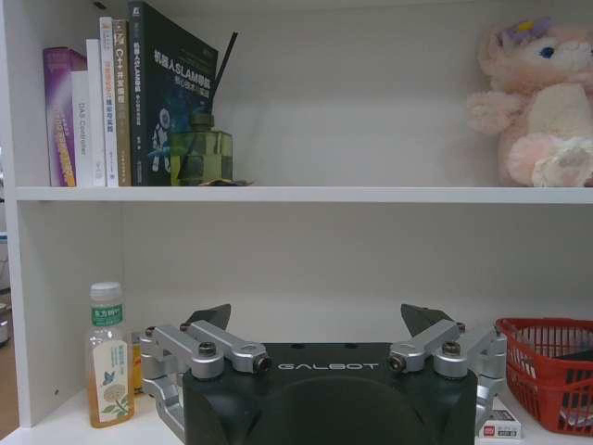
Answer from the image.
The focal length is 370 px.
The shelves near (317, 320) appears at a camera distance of 27.8 inches.
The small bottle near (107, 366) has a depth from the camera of 20.4 inches.
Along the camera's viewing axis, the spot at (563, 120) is 20.0 inches out.
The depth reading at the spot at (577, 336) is 25.3 inches.
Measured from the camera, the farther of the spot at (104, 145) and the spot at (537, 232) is the spot at (537, 232).
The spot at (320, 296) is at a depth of 27.6 inches.
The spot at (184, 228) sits 28.4 inches from the camera.
